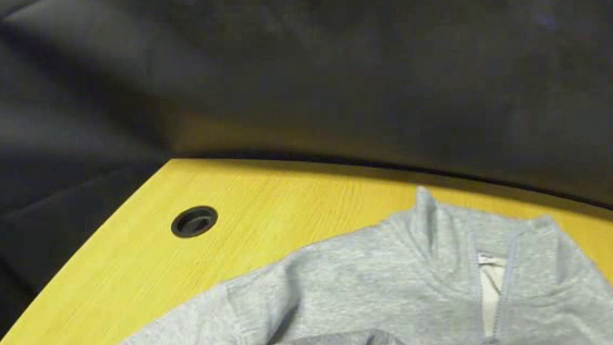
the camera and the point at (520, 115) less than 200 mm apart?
No.
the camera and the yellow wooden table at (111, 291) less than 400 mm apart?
Yes.
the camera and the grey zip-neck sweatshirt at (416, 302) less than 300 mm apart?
Yes.
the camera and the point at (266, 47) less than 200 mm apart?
No.
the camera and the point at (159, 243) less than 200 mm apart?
No.
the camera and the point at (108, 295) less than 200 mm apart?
No.
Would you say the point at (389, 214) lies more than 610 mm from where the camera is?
No.
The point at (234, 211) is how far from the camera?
Its depth is about 371 mm.
